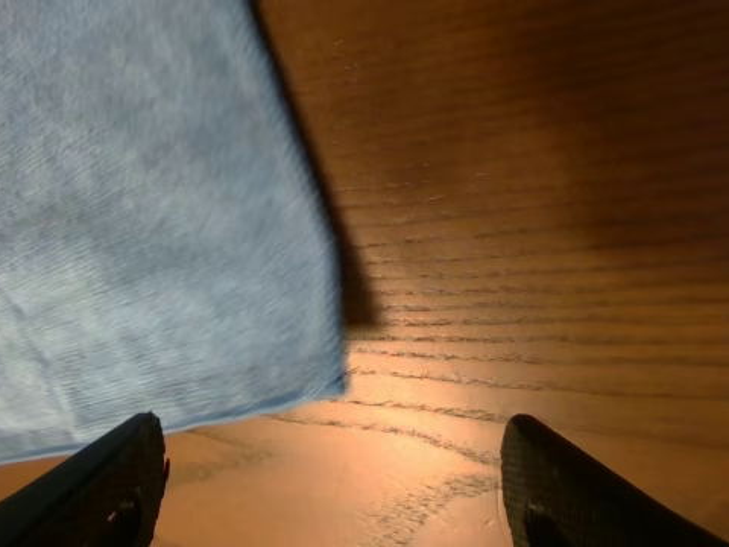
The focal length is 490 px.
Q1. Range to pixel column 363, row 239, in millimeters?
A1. 147

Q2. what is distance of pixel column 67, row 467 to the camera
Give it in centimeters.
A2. 6.7

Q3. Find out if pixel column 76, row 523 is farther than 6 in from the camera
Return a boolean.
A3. false

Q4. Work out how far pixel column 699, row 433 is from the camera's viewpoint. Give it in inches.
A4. 5.3

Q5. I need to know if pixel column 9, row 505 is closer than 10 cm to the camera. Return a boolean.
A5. true

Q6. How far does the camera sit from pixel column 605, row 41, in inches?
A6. 4.6

